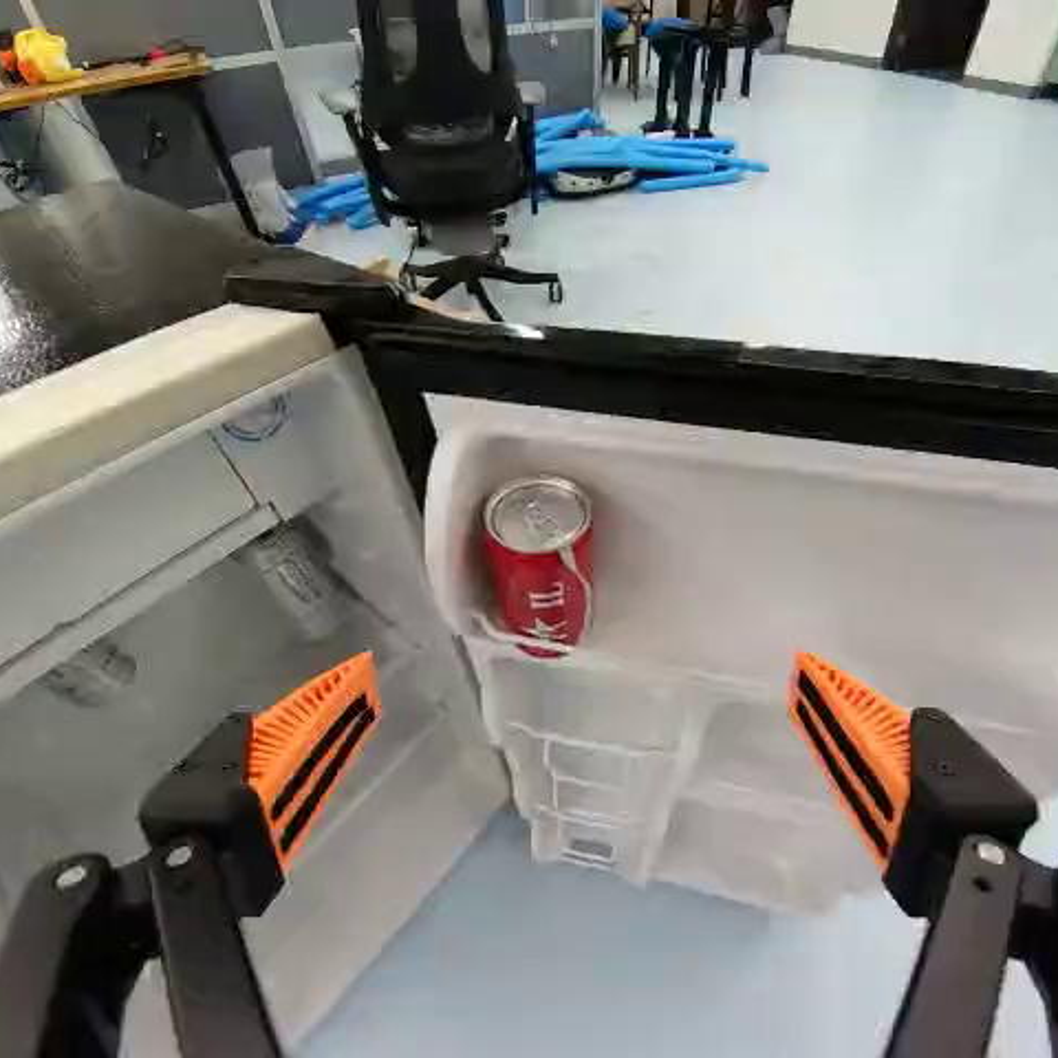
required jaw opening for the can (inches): 2.1
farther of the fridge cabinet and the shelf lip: shelf lip
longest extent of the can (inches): 4.0
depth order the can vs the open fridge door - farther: can
